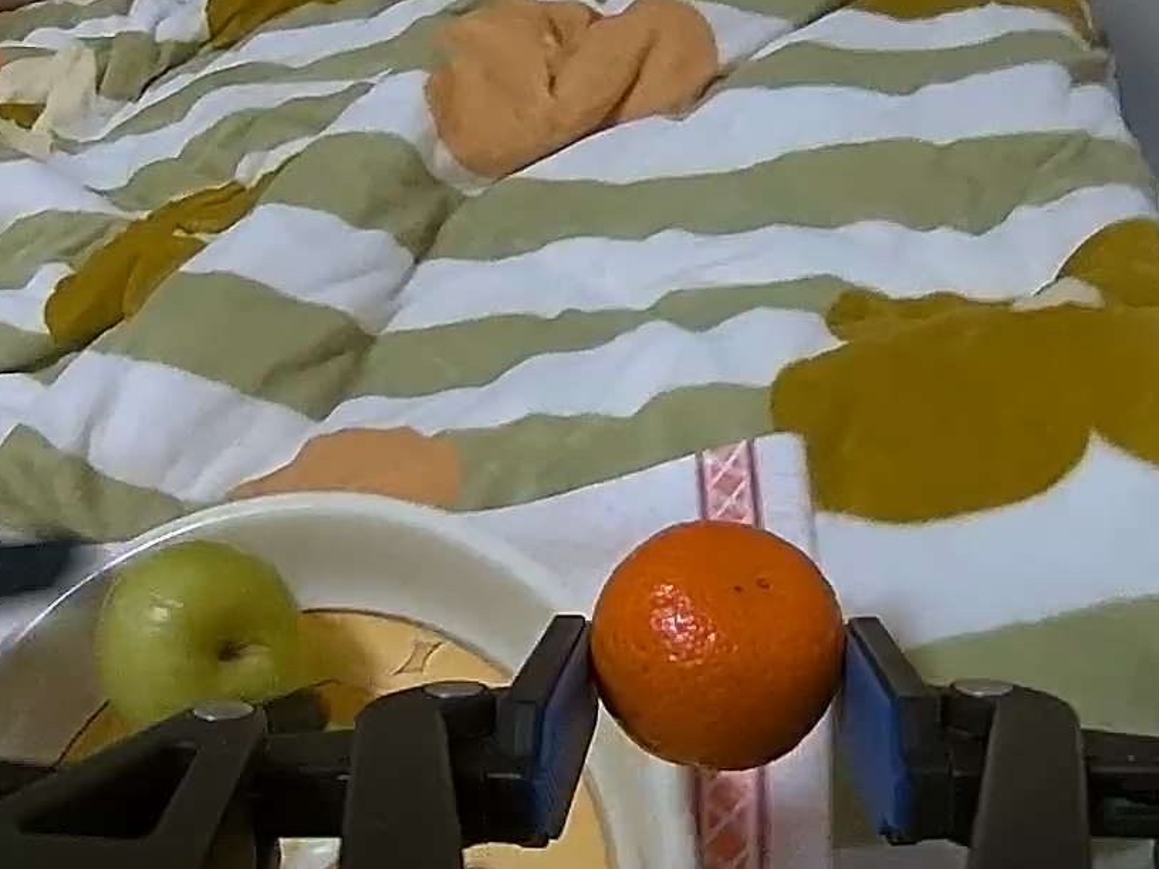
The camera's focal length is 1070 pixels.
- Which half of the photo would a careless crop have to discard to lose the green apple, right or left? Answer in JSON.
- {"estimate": "left"}
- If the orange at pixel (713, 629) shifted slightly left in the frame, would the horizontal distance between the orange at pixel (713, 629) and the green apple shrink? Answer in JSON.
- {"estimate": "yes"}
